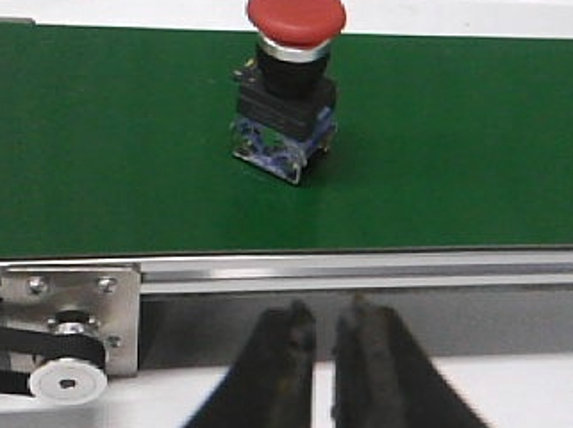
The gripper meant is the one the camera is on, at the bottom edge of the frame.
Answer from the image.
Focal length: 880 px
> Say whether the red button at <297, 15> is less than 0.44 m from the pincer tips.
Yes.
